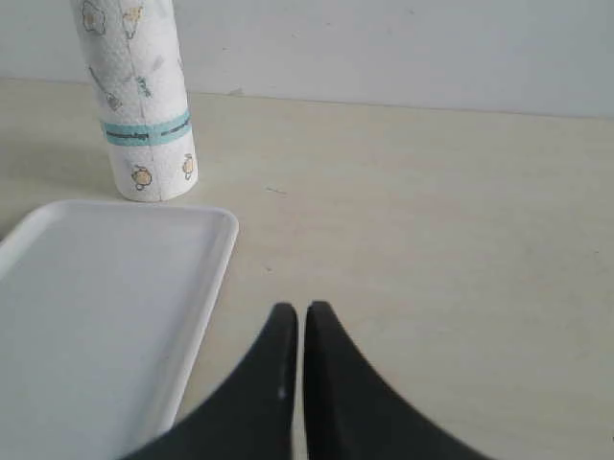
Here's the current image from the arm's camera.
Locate the tray and estimate the distance from the camera (millimetres).
Answer:
x=206, y=260, 398 mm
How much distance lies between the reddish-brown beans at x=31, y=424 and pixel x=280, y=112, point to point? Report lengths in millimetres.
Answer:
reddish-brown beans not found
